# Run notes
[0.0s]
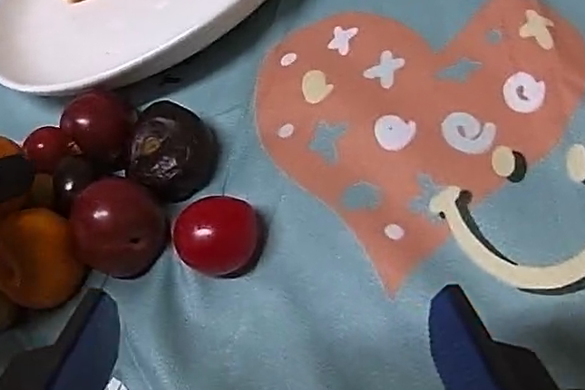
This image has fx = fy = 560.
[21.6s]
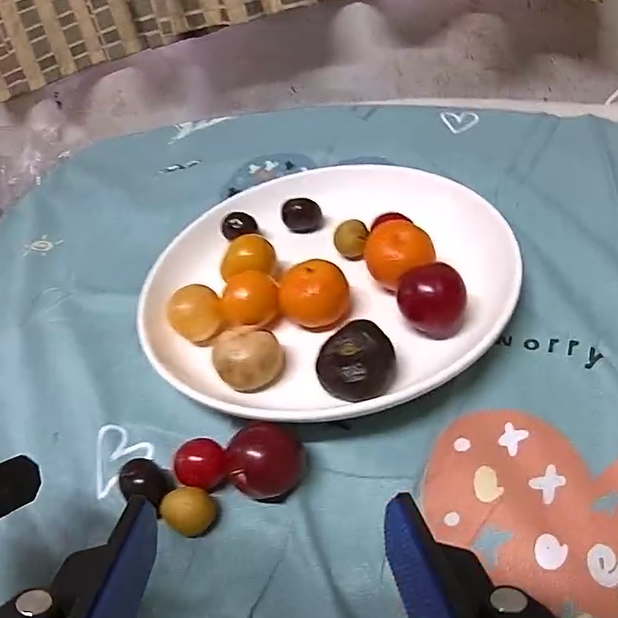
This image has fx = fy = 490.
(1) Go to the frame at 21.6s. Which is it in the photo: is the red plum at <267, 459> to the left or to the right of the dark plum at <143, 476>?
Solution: right
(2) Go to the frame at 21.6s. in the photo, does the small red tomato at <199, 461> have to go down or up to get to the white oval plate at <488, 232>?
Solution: up
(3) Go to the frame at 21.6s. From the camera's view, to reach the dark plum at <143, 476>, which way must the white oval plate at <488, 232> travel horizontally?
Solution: left
